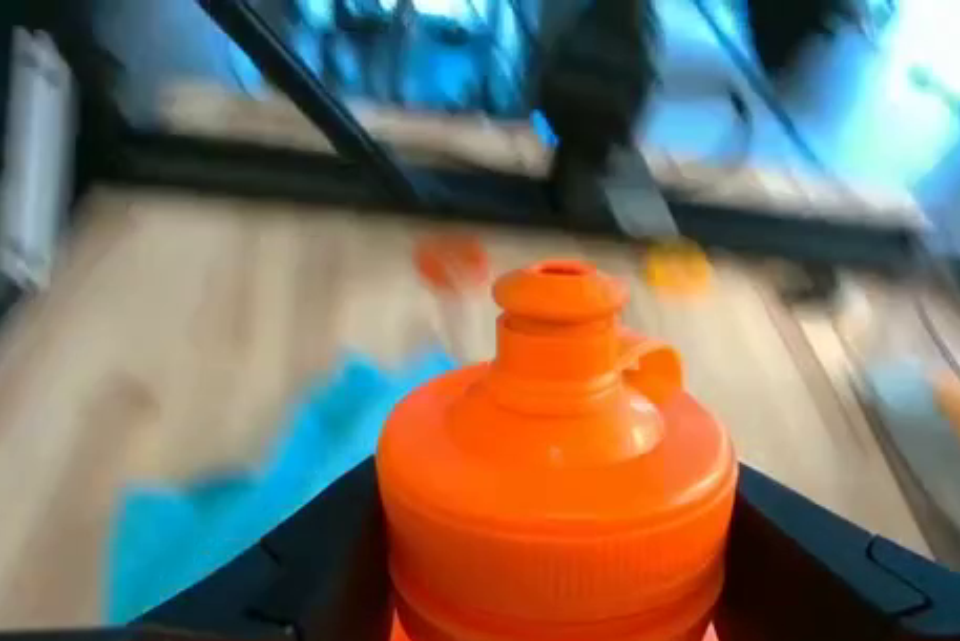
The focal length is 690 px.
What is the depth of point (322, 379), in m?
0.413
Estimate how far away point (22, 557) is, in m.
0.307
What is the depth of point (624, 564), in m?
0.072
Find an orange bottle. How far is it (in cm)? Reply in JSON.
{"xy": [559, 465], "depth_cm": 7.8}
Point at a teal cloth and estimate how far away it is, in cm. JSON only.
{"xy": [185, 528], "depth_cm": 29.7}
